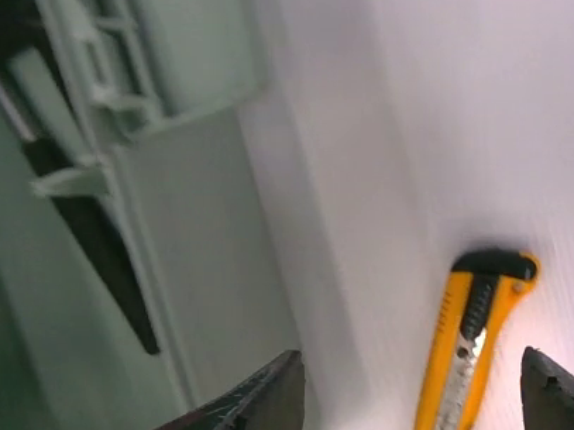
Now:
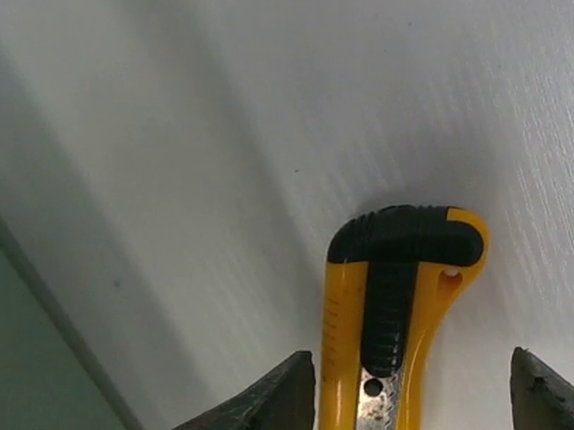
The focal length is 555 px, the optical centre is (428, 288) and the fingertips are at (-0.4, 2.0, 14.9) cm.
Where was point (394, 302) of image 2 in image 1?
[483, 299]
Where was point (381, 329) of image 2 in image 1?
[473, 314]
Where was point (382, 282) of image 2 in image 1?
[479, 286]
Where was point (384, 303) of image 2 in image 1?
[477, 299]
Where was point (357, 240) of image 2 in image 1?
[468, 261]
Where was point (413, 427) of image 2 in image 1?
[481, 385]
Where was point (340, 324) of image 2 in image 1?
[450, 309]
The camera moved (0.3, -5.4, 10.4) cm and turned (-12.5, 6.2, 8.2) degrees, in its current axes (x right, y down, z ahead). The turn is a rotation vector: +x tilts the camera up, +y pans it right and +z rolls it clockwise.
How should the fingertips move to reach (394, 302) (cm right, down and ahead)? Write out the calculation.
Match in image 1: (483, 299)
Lens distortion: small
With the camera's turn undone = (483, 299) rotated by (12.5, -6.2, -8.2) degrees = (415, 173)
Shift in y = 173 − 302 = -129 px
Pixels from centre = 173 − 288 = -115 px
Depth = (focal length × move down − pixels from centre × move ahead) / shift = (555 × (-5.4) − (-115) × 10.4) / (-129) = (-2997 − (-1196)) / (-129) = -1801 / (-129) = 14.0 cm
Right of the camera = (x − centre x) × depth / focal length = (394 − 428) × 14.0 / 555 = -0.9 cm
Down from the camera = (y − centre y) × depth / focal length = (302 − 288) × 14.0 / 555 = 0.4 cm
From the fingertips = (right, down, depth) − fingertips = (-0.9, 0.4, 14.0) − (-0.4, 2.0, 14.9) = (-0.5, -1.6, -0.9) cm
Between the fingers? maybe
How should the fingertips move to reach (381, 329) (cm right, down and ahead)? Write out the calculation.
Match in image 1: (473, 314)
Lens distortion: small
With the camera's turn undone = (473, 314) rotated by (12.5, -6.2, -8.2) degrees = (408, 190)
Shift in y = 190 − 329 = -139 px
Pixels from centre = 190 − 288 = -98 px
Depth = (focal length × move down − pixels from centre × move ahead) / shift = (555 × (-5.4) − (-98) × 10.4) / (-139) = (-2997 − (-1019.2)) / (-139) = -1977.8 / (-139) = 14.2 cm
Right of the camera = (x − centre x) × depth / focal length = (381 − 428) × 14.2 / 555 = -1.2 cm
Down from the camera = (y − centre y) × depth / focal length = (329 − 288) × 14.2 / 555 = 1.0 cm
From the fingertips = (right, down, depth) − fingertips = (-1.2, 1.0, 14.2) − (-0.4, 2.0, 14.9) = (-0.8, -1.0, -0.7) cm
Between the fingers? maybe
